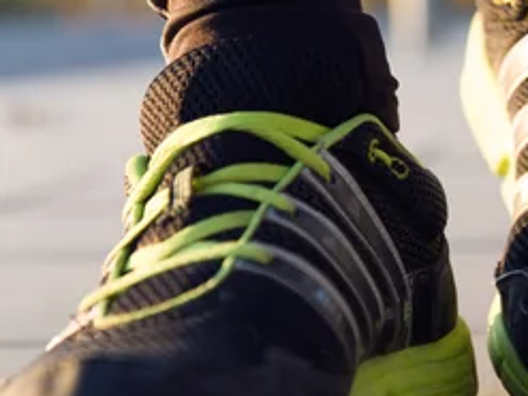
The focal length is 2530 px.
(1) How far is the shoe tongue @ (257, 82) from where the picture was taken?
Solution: Roughly 820mm.
